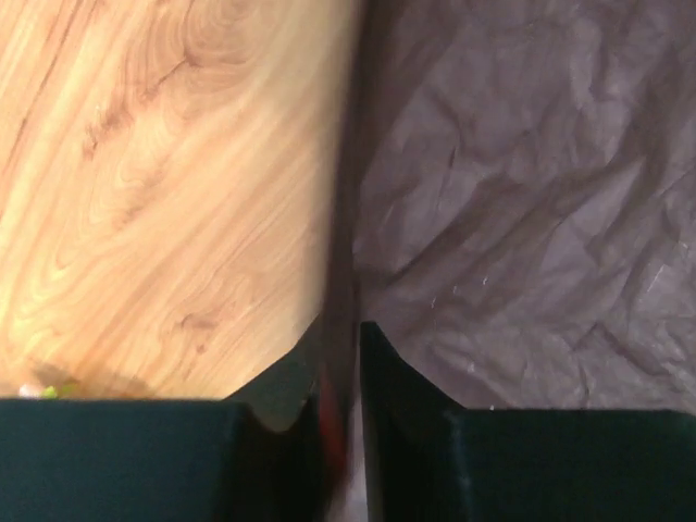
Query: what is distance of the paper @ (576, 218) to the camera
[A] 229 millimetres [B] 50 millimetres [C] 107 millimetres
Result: A
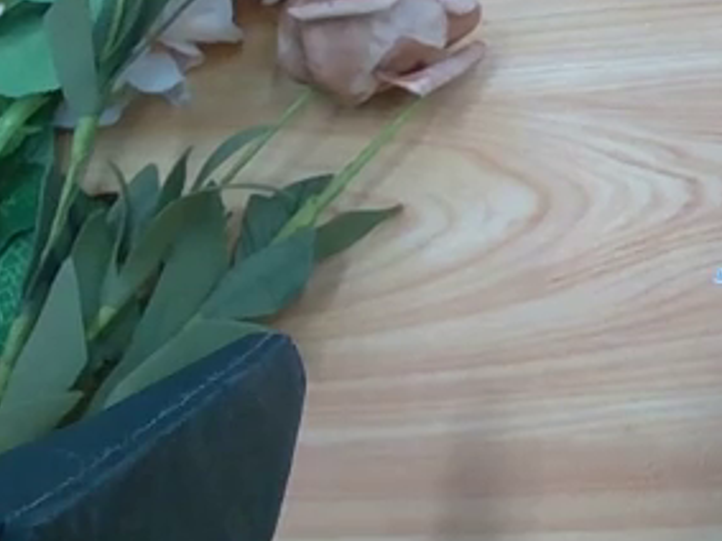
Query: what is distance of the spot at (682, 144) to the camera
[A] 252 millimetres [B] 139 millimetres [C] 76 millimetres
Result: A
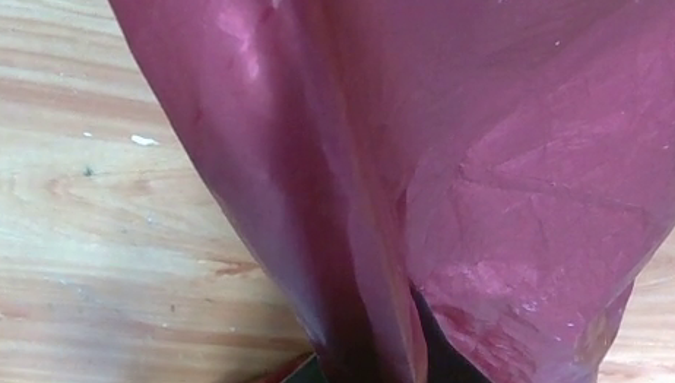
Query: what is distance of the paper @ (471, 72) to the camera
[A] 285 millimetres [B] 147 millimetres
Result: B
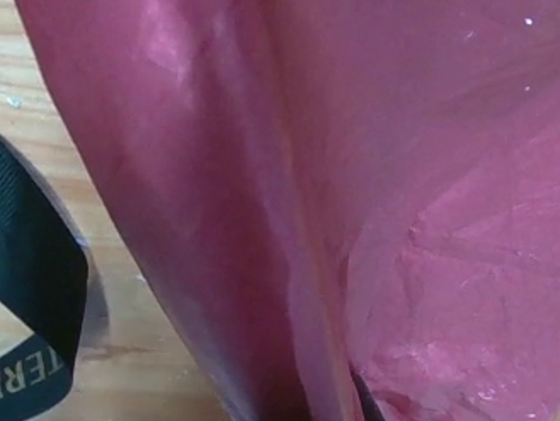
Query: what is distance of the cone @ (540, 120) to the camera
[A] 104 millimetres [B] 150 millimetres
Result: B
